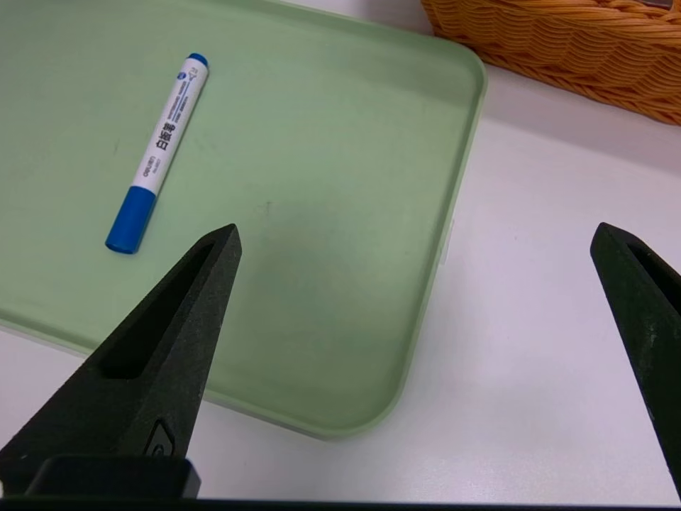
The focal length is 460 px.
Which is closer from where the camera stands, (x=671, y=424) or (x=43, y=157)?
(x=671, y=424)

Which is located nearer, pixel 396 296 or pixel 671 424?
pixel 671 424

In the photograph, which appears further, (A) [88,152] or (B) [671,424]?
(A) [88,152]

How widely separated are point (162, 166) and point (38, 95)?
12.4 centimetres

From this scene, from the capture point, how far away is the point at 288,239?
0.922 feet

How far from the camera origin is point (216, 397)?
9.57 inches

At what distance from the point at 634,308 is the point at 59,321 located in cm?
28.4

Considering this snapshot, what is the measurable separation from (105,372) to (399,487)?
0.19 meters

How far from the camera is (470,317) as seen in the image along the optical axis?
0.26 m

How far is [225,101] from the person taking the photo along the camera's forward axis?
324 millimetres

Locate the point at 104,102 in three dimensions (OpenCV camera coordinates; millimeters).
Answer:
(-162, -106, 330)

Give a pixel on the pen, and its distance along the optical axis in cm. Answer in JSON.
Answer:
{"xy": [157, 152], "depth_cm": 29.2}

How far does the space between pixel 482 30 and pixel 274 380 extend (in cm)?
25.4

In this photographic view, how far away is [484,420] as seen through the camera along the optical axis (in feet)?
0.77

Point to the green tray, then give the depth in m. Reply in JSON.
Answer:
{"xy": [357, 213], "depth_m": 0.285}

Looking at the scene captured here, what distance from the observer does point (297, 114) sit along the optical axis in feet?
1.04

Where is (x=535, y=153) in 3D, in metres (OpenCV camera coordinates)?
(0.129, -0.067, 0.295)

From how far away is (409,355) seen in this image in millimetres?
246

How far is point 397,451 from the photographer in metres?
0.23
